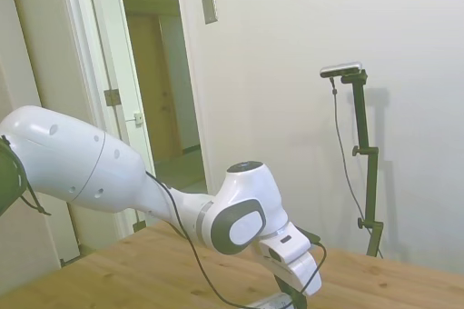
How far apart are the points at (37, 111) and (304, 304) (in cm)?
59.8
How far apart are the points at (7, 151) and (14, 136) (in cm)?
3.4
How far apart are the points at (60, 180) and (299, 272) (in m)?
0.41
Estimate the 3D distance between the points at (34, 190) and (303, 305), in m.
0.55
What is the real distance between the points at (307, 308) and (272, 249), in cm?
19.3
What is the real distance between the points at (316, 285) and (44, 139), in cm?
49.6
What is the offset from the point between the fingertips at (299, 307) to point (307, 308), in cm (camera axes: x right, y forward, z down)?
1.2, -2.2, -0.6
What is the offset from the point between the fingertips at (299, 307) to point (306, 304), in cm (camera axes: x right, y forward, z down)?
0.9, -2.8, -1.6
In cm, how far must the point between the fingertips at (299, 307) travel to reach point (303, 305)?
3.5
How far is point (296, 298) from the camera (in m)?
0.72
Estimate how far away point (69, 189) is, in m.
0.45
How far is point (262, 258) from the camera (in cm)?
75.9
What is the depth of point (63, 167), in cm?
43.3
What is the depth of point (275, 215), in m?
0.65
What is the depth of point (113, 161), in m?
0.46
